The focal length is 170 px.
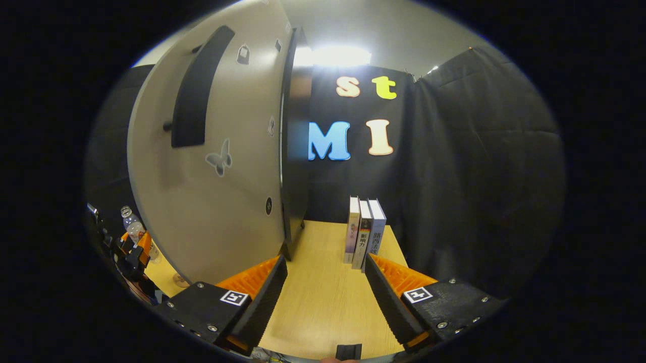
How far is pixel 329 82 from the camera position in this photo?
102.2 cm

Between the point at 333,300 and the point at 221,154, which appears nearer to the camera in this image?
the point at 221,154

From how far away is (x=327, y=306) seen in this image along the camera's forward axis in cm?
33.7

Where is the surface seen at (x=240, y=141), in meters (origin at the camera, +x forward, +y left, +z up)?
(0.219, 0.129, 0.078)

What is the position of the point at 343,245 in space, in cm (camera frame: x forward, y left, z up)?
(63.7, -8.4, -28.9)

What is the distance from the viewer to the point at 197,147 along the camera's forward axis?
0.429 feet

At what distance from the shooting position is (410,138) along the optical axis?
93.0 cm

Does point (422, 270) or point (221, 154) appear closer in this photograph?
point (221, 154)

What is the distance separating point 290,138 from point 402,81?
127.9 centimetres

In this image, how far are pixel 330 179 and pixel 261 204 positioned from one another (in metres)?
0.672

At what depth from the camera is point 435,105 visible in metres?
0.731

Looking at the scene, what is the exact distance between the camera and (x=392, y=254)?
56.3cm

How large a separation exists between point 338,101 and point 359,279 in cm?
117.7

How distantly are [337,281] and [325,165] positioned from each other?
72.0 cm

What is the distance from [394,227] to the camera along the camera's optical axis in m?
0.951

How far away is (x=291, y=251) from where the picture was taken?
552 mm

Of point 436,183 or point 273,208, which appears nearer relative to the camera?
point 273,208

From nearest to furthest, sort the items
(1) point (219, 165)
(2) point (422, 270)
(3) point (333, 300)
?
1. (1) point (219, 165)
2. (3) point (333, 300)
3. (2) point (422, 270)

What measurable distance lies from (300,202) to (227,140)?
1.532ft

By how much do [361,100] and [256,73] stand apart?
995 millimetres

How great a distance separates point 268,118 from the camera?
304 mm

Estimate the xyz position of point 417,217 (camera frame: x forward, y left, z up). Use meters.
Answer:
(0.826, -0.555, -0.218)

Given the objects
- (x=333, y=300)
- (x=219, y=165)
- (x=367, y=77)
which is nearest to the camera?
(x=219, y=165)
